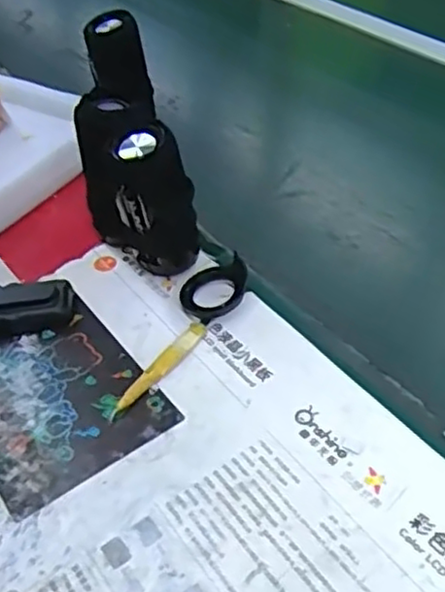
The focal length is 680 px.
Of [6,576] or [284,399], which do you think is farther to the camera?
[284,399]

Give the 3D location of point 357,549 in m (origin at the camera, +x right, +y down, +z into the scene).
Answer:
(0.089, 0.168, 0.457)

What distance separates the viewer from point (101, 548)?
46.8cm

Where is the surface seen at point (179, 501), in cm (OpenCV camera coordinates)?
(-3.1, 14.7, 48.9)

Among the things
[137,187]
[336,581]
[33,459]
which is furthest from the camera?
[137,187]

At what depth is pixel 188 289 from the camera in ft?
2.090

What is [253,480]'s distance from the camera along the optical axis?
0.497 m

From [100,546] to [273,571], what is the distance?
119mm

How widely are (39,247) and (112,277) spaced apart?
0.150 metres

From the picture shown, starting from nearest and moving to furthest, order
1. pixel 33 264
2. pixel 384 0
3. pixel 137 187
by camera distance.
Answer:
pixel 137 187, pixel 33 264, pixel 384 0

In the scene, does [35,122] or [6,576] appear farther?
[35,122]

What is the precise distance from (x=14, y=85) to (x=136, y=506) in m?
0.581

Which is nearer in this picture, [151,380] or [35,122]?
[151,380]

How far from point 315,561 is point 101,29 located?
0.647 metres

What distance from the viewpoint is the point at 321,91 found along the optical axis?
4.229 ft

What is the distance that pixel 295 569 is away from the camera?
45.0cm

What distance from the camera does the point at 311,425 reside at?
1.735 ft

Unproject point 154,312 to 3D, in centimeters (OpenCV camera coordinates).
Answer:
(-6.3, 1.6, 62.8)

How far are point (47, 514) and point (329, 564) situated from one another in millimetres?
201

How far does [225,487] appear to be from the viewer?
49.3cm

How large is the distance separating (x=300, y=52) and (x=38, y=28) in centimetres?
48.8

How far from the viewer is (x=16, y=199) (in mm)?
728

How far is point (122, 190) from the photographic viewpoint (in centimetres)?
58.5
